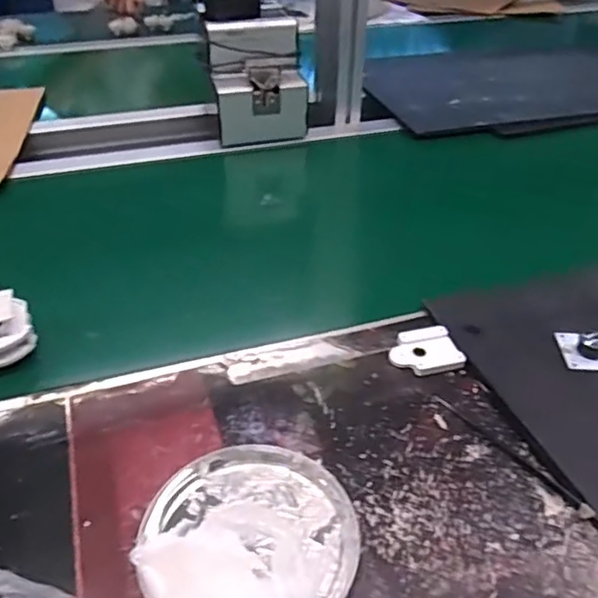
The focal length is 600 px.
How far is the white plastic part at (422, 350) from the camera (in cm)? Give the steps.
Edge pixels: (388, 359), (456, 346)
Real size ~ 5.7 cm
Size in pixels = sqrt((456 - 388)**2 + (359 - 346)**2) = 69 px
Distance = focal length * real size / size in pixels = 600 * 5.7 / 69 = 49.6 cm
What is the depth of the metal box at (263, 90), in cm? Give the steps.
Edge pixels: (253, 18), (267, 143)
Real size ~ 17.1 cm
Size in pixels = sqrt((267 - 253)**2 + (143 - 18)**2) = 126 px
Distance = focal length * real size / size in pixels = 600 * 17.1 / 126 = 81.4 cm
